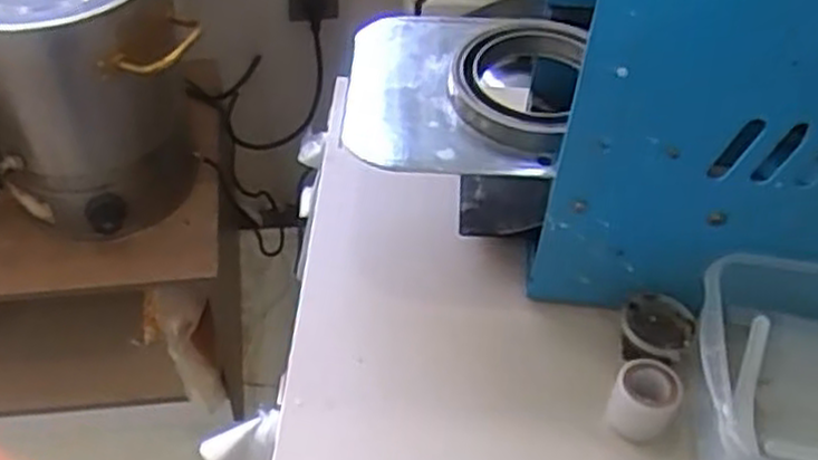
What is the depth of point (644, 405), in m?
0.515
